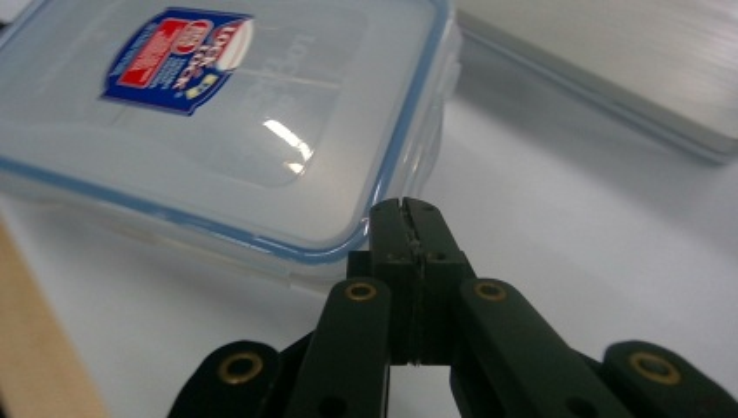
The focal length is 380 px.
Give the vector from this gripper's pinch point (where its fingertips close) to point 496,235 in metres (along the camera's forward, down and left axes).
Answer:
(0.059, 0.006, -0.049)

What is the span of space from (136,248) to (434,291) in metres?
0.175

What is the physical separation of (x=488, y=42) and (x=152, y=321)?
0.751 ft

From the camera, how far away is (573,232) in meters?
0.167

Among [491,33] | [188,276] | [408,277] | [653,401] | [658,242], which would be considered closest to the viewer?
[653,401]

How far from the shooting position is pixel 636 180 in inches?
6.83

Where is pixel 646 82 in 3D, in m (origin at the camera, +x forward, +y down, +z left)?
(0.178, -0.060, -0.132)

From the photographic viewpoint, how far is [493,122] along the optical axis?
0.198m

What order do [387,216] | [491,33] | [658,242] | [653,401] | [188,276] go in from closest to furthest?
[653,401]
[387,216]
[658,242]
[188,276]
[491,33]

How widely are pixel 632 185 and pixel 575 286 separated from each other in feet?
0.189

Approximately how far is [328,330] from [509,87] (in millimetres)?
187

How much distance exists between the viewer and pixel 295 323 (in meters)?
0.167

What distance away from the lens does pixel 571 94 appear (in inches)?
7.80

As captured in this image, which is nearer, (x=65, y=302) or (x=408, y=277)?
(x=408, y=277)

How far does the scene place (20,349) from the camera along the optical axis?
19.5 cm

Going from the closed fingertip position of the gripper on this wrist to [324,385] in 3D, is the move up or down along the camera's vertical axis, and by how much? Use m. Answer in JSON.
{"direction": "down", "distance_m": 0.017}

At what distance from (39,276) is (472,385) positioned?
22.8 cm

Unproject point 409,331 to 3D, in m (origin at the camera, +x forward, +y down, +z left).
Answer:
(0.080, 0.026, -0.009)

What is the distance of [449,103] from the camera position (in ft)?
0.678

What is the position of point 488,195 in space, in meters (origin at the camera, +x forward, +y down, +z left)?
(0.180, -0.006, -0.057)

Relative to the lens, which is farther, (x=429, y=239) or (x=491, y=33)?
(x=491, y=33)

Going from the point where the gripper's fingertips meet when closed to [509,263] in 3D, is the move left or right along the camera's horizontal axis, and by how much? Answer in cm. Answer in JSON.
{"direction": "right", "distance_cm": 5.3}

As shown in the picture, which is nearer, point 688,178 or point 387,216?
point 387,216

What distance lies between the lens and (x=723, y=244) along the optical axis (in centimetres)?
15.6

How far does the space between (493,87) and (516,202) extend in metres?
0.070

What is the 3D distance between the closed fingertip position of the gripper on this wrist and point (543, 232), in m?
0.090

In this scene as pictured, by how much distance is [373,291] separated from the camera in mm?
72
